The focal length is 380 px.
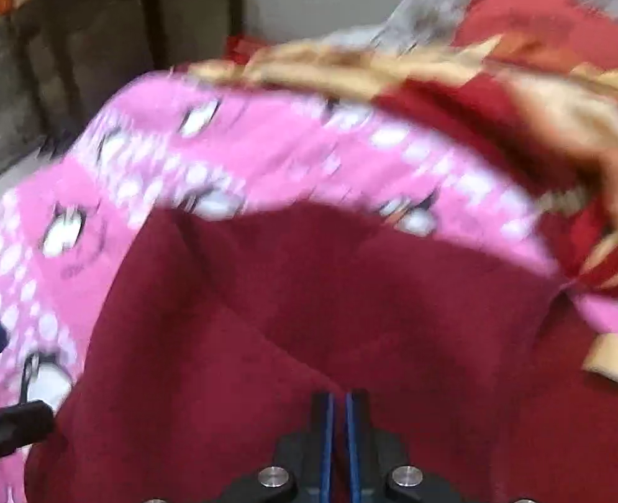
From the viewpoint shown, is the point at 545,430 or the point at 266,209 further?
the point at 266,209

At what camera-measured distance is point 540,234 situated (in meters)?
0.175

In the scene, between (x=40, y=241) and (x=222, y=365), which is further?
(x=40, y=241)

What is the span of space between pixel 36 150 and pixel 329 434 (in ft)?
7.253

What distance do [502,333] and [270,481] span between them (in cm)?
10.3

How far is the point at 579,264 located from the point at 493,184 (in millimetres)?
71

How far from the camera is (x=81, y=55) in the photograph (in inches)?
66.19

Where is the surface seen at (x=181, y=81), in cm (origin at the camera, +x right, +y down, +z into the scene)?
(-13.7, -18.4, 36.5)

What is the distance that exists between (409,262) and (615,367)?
0.310 feet

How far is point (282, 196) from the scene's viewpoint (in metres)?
0.207

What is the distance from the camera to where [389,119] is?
239 millimetres

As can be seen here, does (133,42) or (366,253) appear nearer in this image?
(366,253)

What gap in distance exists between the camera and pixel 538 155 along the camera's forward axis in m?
0.188

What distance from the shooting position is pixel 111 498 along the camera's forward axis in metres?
0.106

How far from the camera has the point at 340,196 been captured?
0.663 feet

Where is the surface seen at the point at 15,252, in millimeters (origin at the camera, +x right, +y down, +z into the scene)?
(-215, -8, 221)

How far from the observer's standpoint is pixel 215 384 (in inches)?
5.32

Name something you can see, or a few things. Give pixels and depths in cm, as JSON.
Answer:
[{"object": "maroon garment", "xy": [341, 290], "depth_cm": 15.4}]
